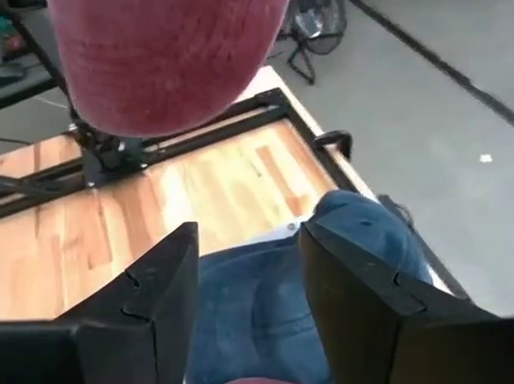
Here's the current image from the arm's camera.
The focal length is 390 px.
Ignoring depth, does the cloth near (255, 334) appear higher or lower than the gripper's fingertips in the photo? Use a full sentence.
In the photo, the cloth near (255, 334) appears lower than the gripper's fingertips.
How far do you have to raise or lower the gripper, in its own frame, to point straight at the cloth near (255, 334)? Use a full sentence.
In the tool frame, the vertical correction needed to align with the cloth near (255, 334) is 0.205m down.
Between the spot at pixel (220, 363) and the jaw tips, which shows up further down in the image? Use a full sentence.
In the image, the spot at pixel (220, 363) appears further down.
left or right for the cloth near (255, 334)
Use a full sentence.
In the photo, the cloth near (255, 334) is found to the right of the gripper.
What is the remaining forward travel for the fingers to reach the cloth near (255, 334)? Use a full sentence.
Projected onto the approach axis, the distance from the fingertips to the cloth near (255, 334) comes to 0.177m.
